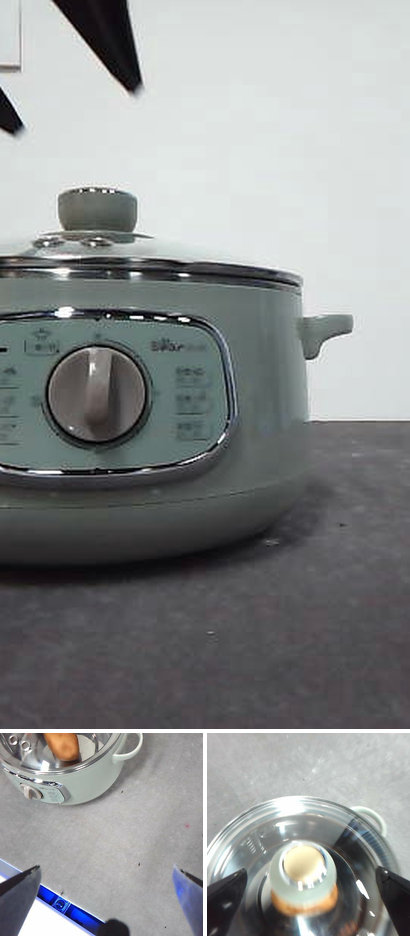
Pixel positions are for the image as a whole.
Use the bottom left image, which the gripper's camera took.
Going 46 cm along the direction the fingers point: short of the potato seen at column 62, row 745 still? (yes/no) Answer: No
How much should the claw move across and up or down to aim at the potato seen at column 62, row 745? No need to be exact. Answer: 8 cm to the left, 10 cm up
